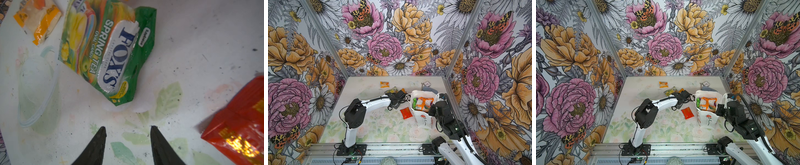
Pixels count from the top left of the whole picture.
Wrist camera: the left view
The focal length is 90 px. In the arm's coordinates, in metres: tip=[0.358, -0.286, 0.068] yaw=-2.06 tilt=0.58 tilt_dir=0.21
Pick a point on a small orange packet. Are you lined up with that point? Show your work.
Small orange packet: pixel (38, 21)
Spot straight below the gripper: (141, 113)
Offset right in the image ~ -0.207 m
Offset up in the image ~ 0.158 m
Image right, in the arm's axes = (cos(yaw), sin(yaw)) = (cos(-2.06), sin(-2.06)) = (-0.470, -0.883)
Image up, in the arm's axes = (-sin(yaw), cos(yaw)) = (0.883, -0.470)
Move = offset right * image right + offset up * image up = -0.207 * (-0.470, -0.883) + 0.158 * (0.883, -0.470) = (0.237, 0.109) m
New position = tip + move = (0.358, -0.286) + (0.237, 0.109) = (0.595, -0.177) m
Length of the move = sqrt(0.237**2 + 0.109**2) = 0.261 m
Lined up (within 0.02 m)? 0.261 >= 0.02, so no
